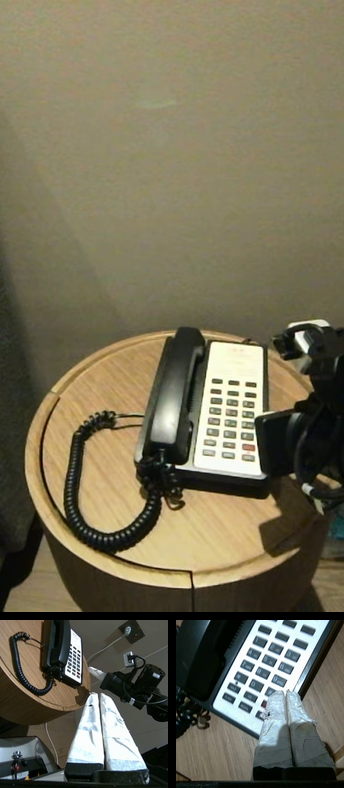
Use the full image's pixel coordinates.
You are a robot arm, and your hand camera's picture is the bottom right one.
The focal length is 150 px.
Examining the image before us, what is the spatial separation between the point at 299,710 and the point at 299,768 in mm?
41

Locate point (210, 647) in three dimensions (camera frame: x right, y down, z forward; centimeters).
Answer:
(-5.0, -5.7, 15.5)

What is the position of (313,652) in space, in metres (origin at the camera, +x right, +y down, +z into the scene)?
(0.056, -0.054, 0.151)

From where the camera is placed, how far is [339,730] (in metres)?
0.167

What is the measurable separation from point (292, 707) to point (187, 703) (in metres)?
0.130

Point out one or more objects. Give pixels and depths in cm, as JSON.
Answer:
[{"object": "small dark grey rectangular keys", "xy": [263, 673], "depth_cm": 16.2}]

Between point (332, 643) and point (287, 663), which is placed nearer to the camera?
point (287, 663)

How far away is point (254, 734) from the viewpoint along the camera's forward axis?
0.158 metres

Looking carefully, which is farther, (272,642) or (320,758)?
(272,642)

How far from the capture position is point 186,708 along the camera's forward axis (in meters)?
0.178

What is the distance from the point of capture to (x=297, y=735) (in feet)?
0.259

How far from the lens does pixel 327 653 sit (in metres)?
0.194

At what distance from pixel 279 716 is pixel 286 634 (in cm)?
11.2

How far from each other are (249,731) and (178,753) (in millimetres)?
108

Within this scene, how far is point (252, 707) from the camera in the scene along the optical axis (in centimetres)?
16.2

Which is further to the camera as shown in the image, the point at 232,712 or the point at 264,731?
the point at 232,712

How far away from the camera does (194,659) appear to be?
0.489 ft

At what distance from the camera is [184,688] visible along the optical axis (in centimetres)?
15.7
